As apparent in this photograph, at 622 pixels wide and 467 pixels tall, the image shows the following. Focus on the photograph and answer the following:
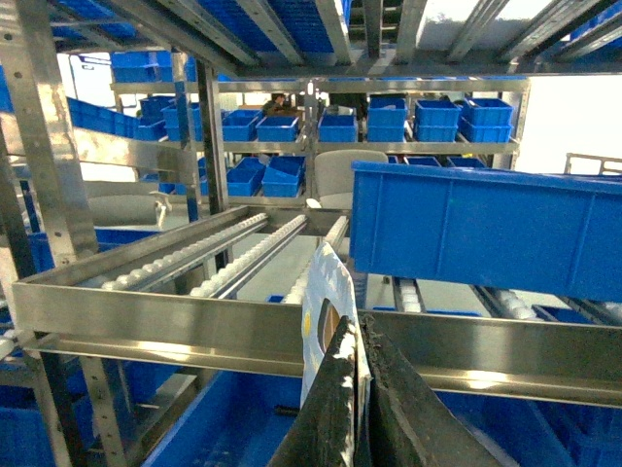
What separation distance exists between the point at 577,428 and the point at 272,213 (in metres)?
1.070

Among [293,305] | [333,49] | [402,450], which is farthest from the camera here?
[333,49]

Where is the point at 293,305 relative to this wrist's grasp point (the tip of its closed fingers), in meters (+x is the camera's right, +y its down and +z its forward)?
(-0.047, 0.058, 0.398)

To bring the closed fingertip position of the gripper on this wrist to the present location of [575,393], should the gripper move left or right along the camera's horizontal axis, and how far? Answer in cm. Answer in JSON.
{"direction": "right", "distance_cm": 30.2}

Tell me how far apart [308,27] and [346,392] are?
1.035m

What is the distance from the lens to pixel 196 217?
4.383 ft

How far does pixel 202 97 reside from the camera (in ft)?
3.742

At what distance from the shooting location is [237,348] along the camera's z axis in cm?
53.1

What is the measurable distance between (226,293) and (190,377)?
34.65 inches

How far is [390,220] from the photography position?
0.609m

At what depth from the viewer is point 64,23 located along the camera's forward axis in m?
1.021

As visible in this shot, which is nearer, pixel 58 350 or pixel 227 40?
pixel 58 350

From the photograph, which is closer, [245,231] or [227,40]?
[227,40]

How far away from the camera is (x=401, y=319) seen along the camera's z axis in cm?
48.6

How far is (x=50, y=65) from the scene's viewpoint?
0.597 metres

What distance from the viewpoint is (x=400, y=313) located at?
18.98 inches

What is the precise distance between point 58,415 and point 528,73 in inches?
55.79

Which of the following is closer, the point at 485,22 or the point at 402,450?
the point at 402,450

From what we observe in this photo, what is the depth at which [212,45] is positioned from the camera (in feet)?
3.426

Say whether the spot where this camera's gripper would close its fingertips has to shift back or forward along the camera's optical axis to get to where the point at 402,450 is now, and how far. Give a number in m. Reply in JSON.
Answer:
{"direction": "back", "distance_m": 0.033}

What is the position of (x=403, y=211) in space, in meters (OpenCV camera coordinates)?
(0.124, -0.048, 0.600)

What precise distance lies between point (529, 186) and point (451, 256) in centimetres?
14.9

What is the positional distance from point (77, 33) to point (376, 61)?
0.891 m

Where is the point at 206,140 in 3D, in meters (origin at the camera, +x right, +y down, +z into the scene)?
(-0.357, -0.314, 1.196)

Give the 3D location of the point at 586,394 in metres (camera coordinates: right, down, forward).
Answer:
(0.323, 0.187, 0.479)

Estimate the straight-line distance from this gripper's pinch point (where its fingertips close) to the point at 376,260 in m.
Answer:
0.537

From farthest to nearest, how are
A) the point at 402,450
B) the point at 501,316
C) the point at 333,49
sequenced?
the point at 333,49, the point at 501,316, the point at 402,450
